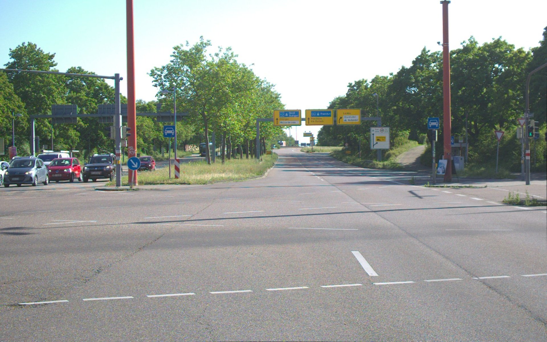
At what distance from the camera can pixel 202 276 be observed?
12.5m

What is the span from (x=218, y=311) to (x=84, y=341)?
6.34 feet

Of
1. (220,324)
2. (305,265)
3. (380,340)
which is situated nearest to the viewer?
(380,340)

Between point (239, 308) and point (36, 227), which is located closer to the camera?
point (239, 308)

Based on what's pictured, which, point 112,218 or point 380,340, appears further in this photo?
point 112,218

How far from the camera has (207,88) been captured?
79173mm

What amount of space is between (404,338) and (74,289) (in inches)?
177

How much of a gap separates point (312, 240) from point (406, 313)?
7812 millimetres

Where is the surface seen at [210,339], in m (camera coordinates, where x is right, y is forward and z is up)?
(-0.53, 8.38, -1.47)

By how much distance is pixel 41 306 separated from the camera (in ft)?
33.7

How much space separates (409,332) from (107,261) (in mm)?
6535

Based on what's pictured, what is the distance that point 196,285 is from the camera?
1171 centimetres

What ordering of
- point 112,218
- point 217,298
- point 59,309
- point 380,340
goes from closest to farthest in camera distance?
point 380,340 < point 59,309 < point 217,298 < point 112,218

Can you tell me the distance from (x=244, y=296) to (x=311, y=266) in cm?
283

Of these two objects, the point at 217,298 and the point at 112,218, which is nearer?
the point at 217,298

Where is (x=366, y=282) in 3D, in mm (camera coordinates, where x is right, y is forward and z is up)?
(1170, 12005, -1405)

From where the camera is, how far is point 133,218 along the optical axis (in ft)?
75.8

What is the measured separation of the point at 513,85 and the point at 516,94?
112 inches

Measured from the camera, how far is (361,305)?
10329 millimetres

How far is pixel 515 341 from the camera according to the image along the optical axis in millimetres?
8220

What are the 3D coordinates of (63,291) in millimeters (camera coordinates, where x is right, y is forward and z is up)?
(-2396, 11232, -1421)

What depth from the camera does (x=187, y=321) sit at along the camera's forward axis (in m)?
9.30

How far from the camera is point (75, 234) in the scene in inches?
735
